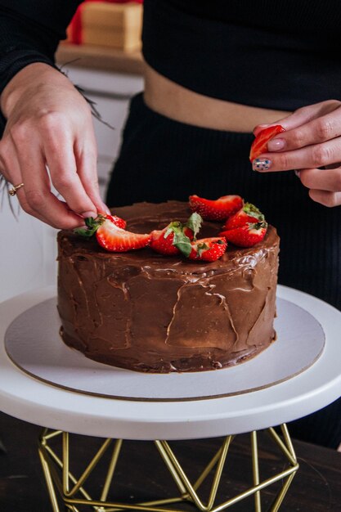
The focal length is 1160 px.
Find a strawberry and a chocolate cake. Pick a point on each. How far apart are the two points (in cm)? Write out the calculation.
Strawberry: pixel (119, 238), depth: about 88.8 cm
Chocolate cake: pixel (166, 299), depth: about 86.3 cm
Offset across the image: about 5.8 cm
Depth offset = 88.8 - 86.3 = 2.5 cm
Distance = sqrt(offset across the image^2 + depth offset^2) = sqrt(5.8^2 + 2.5^2) = 6.3 cm
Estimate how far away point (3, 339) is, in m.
0.901
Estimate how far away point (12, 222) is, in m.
1.236
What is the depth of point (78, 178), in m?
0.863
